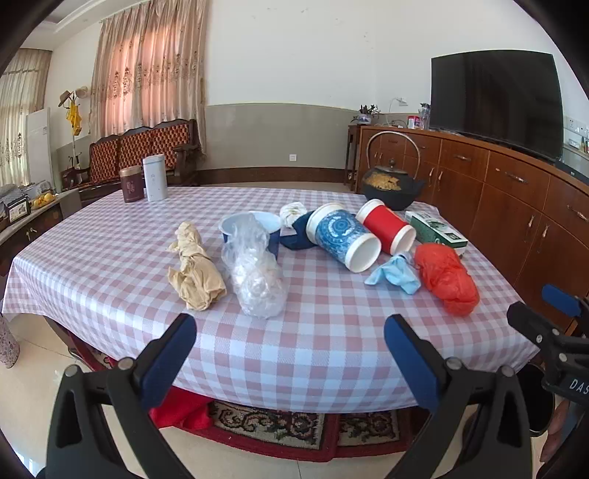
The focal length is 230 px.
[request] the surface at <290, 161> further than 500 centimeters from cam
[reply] no
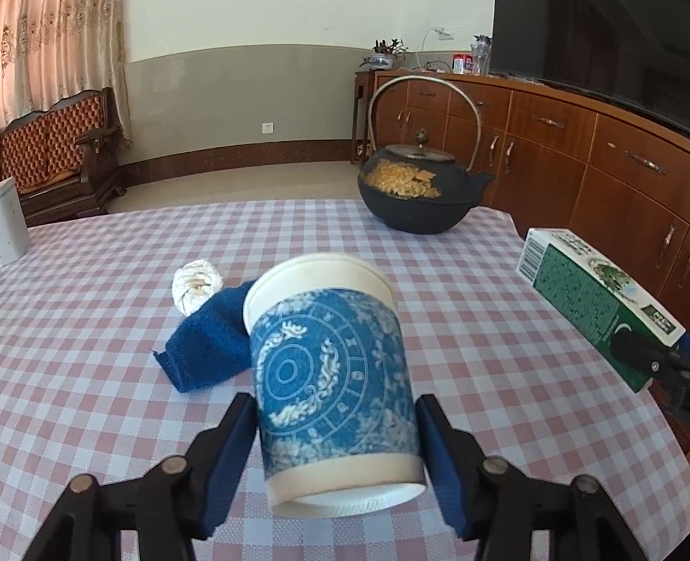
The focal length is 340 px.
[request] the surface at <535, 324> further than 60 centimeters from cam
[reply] no
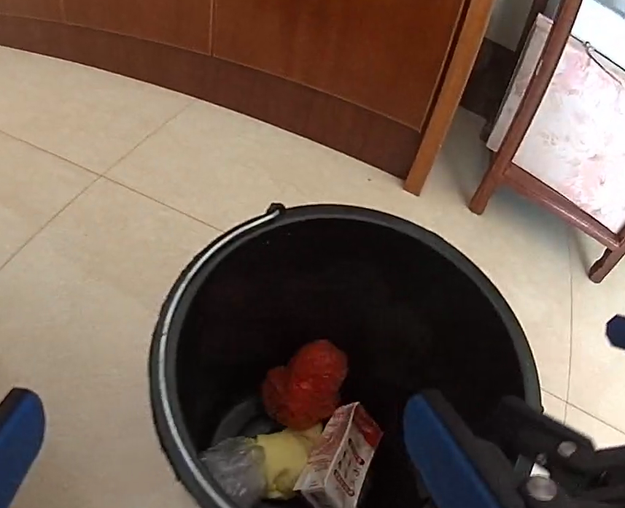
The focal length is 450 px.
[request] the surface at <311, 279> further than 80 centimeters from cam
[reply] no
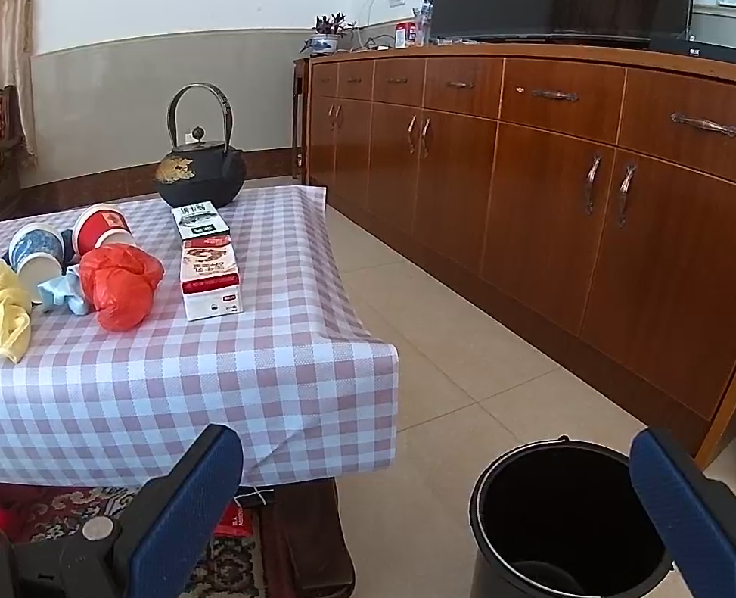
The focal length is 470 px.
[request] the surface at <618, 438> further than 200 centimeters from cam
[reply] no
